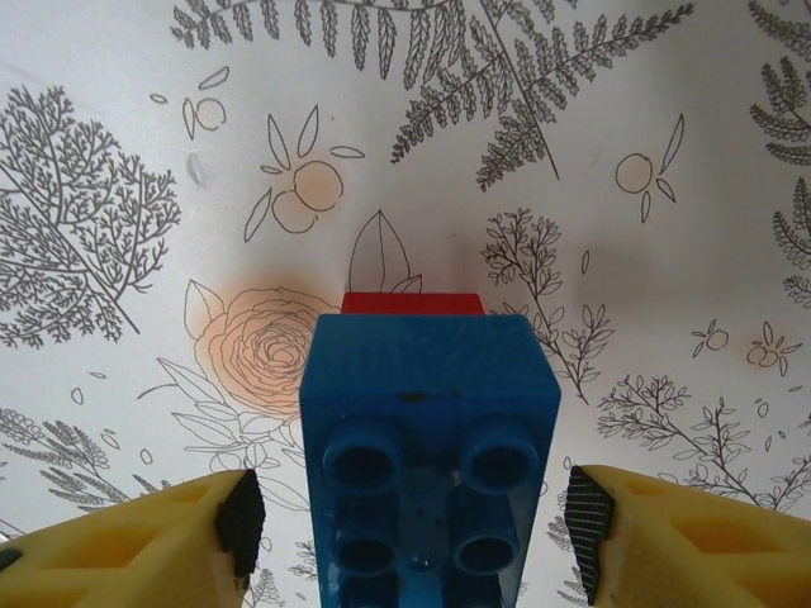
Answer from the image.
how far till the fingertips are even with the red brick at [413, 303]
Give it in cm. 3.4 centimetres
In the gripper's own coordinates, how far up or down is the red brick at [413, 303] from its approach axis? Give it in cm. 2.4 centimetres up
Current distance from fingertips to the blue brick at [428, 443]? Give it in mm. 23 millimetres
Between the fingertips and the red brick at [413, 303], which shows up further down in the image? the fingertips
